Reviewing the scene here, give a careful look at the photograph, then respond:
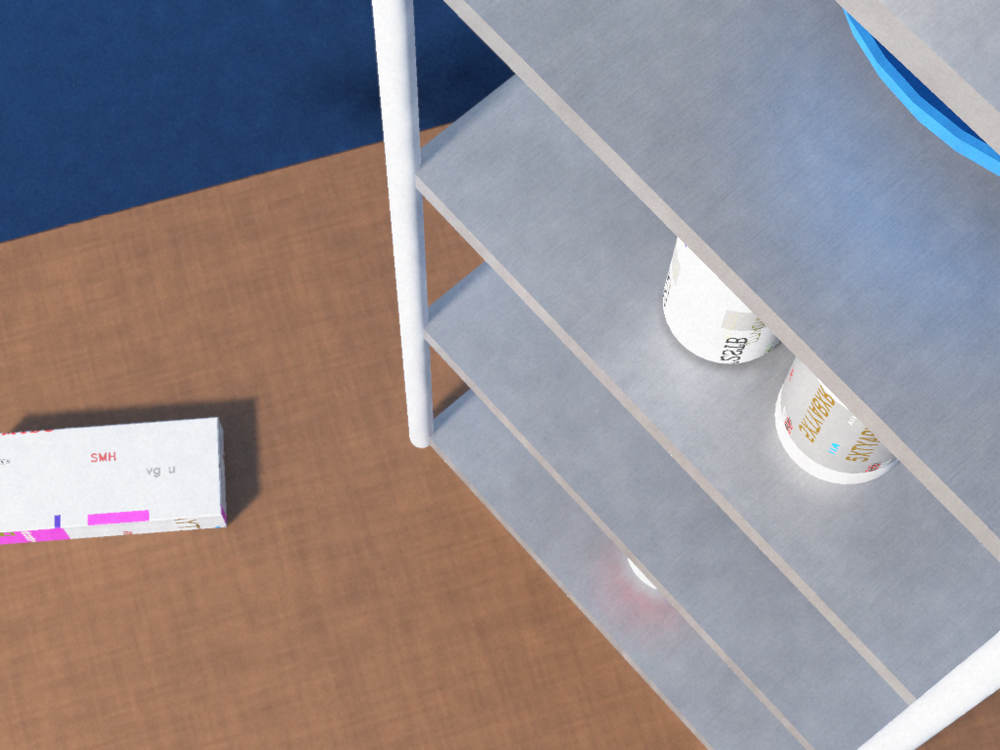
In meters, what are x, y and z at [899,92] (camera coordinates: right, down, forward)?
(0.118, -0.083, 0.577)

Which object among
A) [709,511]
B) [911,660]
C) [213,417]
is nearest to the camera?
[911,660]

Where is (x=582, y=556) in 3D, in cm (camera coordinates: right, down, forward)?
(4.8, 10.6, 115.0)

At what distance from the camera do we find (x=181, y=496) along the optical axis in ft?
3.753

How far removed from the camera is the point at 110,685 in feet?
3.718

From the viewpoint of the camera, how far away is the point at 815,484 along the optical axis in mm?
785

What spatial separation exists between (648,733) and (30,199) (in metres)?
0.878

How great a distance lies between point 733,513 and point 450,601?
39.5 centimetres

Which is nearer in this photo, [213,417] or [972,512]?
[972,512]

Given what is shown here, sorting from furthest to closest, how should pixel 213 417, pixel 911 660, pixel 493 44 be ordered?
pixel 213 417 → pixel 911 660 → pixel 493 44

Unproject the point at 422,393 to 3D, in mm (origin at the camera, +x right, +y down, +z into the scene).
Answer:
(-43, 10, 1091)

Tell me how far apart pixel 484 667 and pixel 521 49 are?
0.569 m

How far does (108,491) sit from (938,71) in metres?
0.786

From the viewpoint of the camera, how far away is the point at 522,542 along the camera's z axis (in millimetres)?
1156

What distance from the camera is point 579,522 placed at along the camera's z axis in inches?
45.52

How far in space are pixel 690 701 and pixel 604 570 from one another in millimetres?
91

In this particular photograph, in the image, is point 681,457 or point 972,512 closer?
point 972,512

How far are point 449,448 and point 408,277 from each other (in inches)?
10.04

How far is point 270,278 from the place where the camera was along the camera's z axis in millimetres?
1220

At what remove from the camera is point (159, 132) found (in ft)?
5.597

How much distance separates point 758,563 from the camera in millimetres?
962

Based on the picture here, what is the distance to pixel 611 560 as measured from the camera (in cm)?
114.9

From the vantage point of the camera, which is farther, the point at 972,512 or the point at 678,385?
the point at 678,385
